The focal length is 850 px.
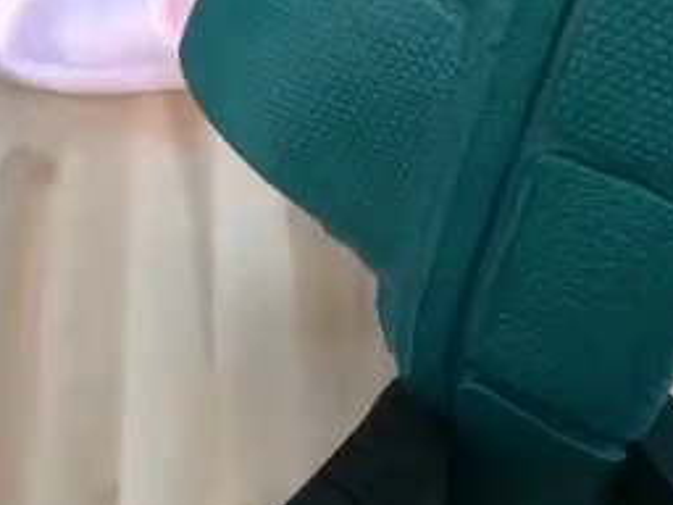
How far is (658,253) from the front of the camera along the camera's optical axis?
0.07 m

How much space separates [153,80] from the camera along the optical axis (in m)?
0.56

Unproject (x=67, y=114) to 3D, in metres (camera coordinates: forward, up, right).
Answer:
(0.559, 0.086, -0.165)

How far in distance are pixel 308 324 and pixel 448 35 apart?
407 mm

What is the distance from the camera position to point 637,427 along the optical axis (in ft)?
0.27

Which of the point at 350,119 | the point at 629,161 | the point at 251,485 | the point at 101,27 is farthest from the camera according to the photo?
the point at 101,27

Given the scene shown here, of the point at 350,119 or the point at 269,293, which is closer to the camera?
the point at 350,119

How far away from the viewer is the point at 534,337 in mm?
83

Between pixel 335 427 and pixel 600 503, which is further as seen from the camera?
pixel 335 427

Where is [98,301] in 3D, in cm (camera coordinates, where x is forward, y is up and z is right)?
(49.3, -2.7, -12.9)

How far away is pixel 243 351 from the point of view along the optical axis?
0.48m

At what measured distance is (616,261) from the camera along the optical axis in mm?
77

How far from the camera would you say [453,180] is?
0.276ft

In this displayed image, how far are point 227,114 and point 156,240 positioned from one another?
41.8 cm

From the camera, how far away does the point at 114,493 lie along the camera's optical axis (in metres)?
0.44

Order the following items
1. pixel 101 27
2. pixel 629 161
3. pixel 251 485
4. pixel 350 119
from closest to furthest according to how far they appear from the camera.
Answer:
1. pixel 629 161
2. pixel 350 119
3. pixel 251 485
4. pixel 101 27

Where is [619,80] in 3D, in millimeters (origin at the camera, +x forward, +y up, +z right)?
(72, 15, 25)

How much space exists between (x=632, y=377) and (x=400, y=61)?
39 mm

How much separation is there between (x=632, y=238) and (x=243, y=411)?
400mm

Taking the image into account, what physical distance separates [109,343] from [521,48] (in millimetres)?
433

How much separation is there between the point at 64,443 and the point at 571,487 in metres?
0.41

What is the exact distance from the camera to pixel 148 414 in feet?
1.51

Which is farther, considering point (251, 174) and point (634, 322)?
point (251, 174)
